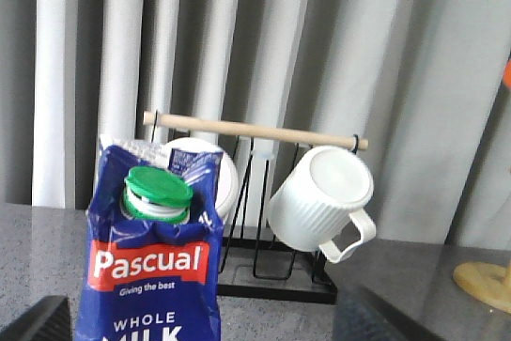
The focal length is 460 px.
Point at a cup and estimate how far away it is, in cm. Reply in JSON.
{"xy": [326, 192], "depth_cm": 43.6}
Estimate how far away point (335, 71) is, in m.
0.636
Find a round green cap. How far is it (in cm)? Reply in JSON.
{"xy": [161, 187], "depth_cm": 19.8}
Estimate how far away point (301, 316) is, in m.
0.476
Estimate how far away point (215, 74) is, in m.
0.605
